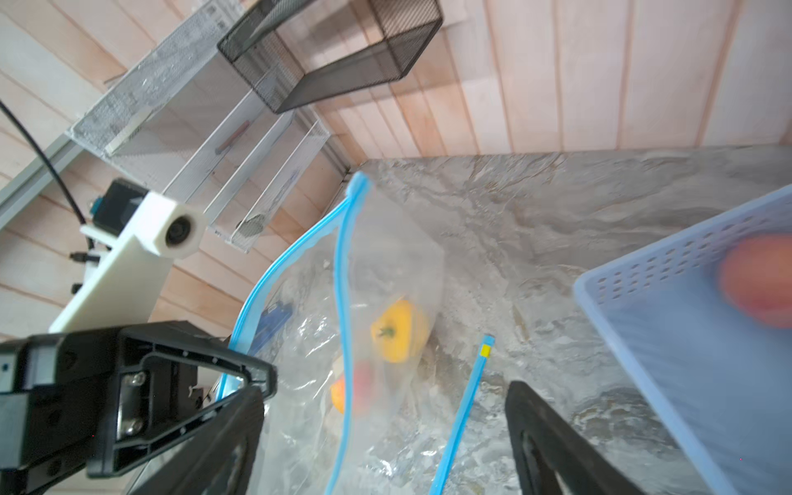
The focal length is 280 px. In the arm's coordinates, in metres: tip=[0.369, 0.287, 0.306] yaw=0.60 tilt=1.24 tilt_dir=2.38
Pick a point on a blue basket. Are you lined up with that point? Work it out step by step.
Blue basket: at (708, 363)
Where the gripper would land if lowered straight down: (529, 472)
Error right in the picture ≈ 0.176 m
Error up in the picture ≈ 0.070 m
Picture right, in the arm's axes = (cos(yaw), sin(yaw)) = (cos(0.60), sin(0.60)) = (0.825, 0.565)
Picture up, in the arm's axes = (-sin(yaw), cos(yaw)) = (-0.565, 0.825)
Move = error right × picture right + error up × picture up = 0.176 × (0.825, 0.565) + 0.070 × (-0.565, 0.825) = (0.106, 0.157) m
New position = tip + move = (0.369, 0.287) + (0.106, 0.157) = (0.475, 0.444) m
Distance to move = √(0.106² + 0.157²) = 0.189 m
Lined up (within 0.02 m)? 0.189 ≥ 0.02, so no
